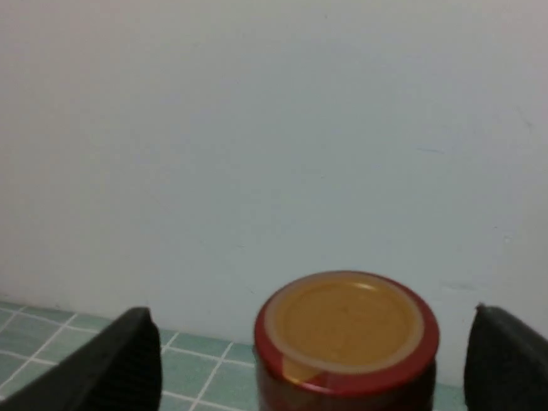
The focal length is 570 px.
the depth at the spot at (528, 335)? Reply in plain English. The spot at (528, 335) lies at roughly 0.098 m from the camera.
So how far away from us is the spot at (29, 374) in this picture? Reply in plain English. Seen from the camera, the spot at (29, 374) lies at a depth of 0.427 m.
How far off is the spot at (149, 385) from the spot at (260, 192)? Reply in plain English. The estimated distance from the spot at (149, 385) to the spot at (260, 192) is 0.271 m.
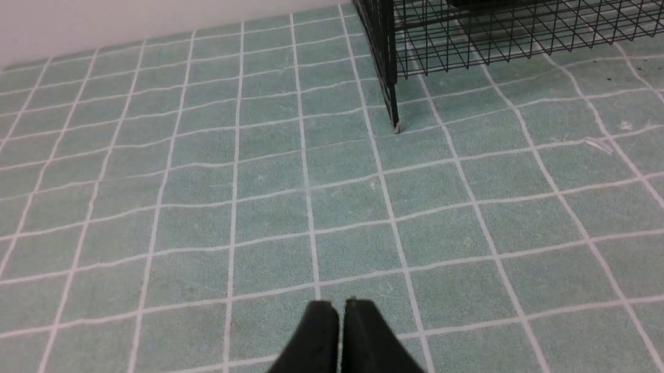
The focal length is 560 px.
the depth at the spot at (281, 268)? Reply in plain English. The spot at (281, 268) lies at roughly 0.295 m from the camera.
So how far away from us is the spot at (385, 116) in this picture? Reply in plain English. Seen from the camera, the spot at (385, 116) lies at a depth of 0.391 m.
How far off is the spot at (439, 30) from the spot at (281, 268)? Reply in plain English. The estimated distance from the spot at (439, 30) to the spot at (281, 268) is 0.277 m.
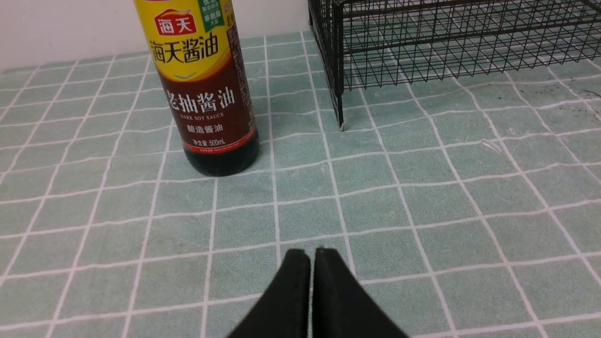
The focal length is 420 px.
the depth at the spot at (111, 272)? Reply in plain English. The spot at (111, 272) lies at roughly 0.276 m from the camera.
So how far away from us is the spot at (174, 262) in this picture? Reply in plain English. Seen from the camera, the spot at (174, 262) lies at a depth of 0.279 m.
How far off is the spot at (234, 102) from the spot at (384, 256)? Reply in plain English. The estimated distance from the spot at (234, 102) to the spot at (384, 256) is 0.145 m.
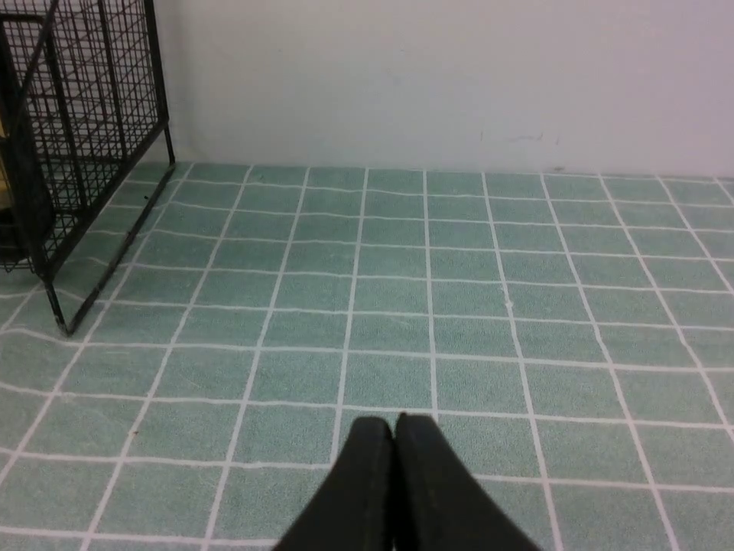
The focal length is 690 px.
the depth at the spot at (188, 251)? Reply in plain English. The spot at (188, 251) lies at roughly 0.479 m from the camera.
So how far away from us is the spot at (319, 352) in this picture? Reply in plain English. Seen from the camera, the spot at (319, 352) lies at a depth of 0.388 m.
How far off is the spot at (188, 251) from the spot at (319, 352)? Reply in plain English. The estimated distance from the spot at (188, 251) to the spot at (319, 352) is 0.145 m.
